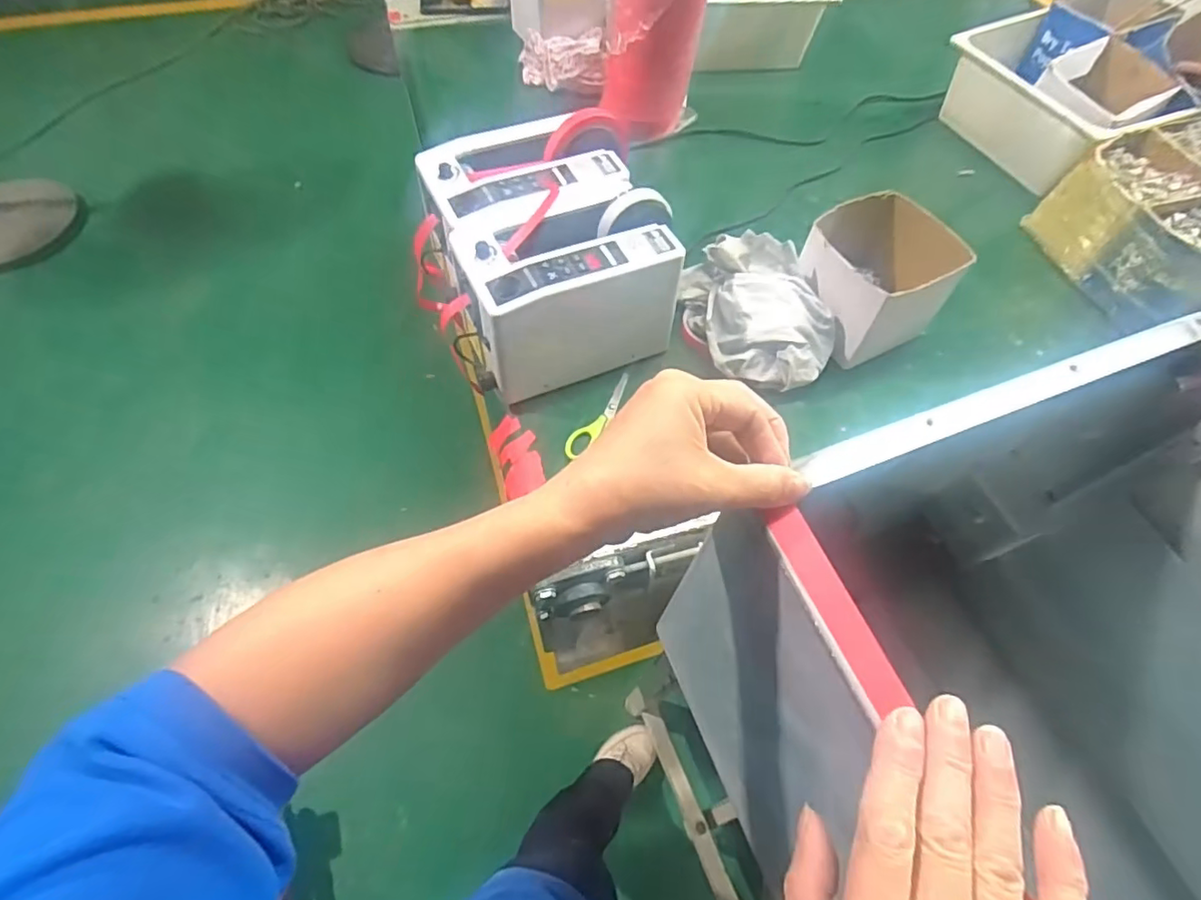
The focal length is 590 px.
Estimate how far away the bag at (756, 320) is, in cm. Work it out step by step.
Edge pixels: (756, 232), (757, 389)
Actual size ≈ 18.2 cm
Size in the image = √((757 - 756)² + (389 - 232)²) = 157 px
Distance from the camera = focal length · actual size / size in the image = 590 · 18.2 / 157 = 68.4 cm
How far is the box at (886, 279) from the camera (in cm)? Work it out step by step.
Edge pixels: (820, 299), (955, 231)
Actual size ≈ 17.7 cm
Size in the image = √((955 - 820)² + (299 - 231)²) = 151 px
Distance from the camera = focal length · actual size / size in the image = 590 · 17.7 / 151 = 69.2 cm
